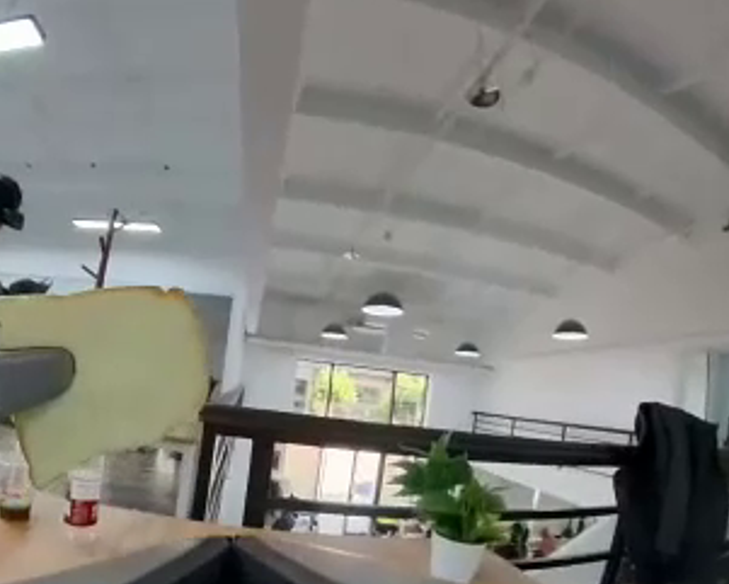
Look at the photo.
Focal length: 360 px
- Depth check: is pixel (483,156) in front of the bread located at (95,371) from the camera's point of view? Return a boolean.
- false
